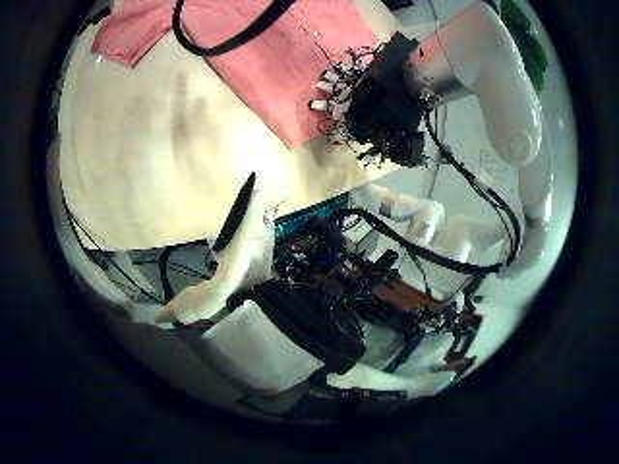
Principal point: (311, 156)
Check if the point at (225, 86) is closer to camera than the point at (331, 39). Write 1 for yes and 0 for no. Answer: 1
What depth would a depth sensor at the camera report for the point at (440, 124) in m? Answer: approximately 0.845 metres
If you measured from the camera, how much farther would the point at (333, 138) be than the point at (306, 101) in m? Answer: approximately 0.058 metres
